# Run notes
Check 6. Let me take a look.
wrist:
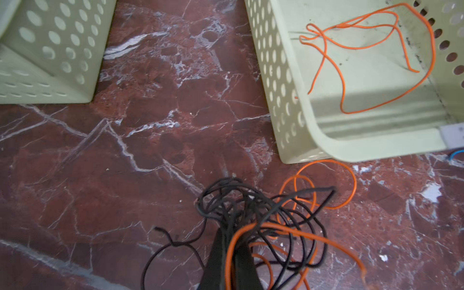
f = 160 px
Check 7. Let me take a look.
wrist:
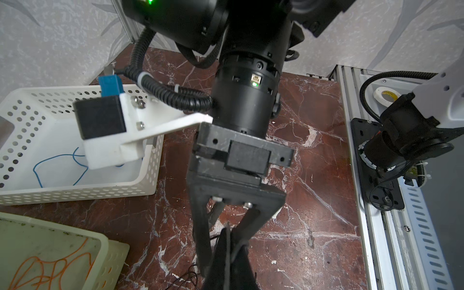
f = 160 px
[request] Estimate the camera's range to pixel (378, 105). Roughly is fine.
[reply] 445 mm
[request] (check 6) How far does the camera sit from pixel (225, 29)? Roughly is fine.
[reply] 209 mm
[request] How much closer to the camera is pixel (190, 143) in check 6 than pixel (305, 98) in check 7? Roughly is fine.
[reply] 290 mm
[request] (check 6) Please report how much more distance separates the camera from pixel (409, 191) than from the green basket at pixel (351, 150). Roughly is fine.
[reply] 75 mm
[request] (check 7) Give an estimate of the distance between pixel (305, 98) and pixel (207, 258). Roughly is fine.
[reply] 455 mm
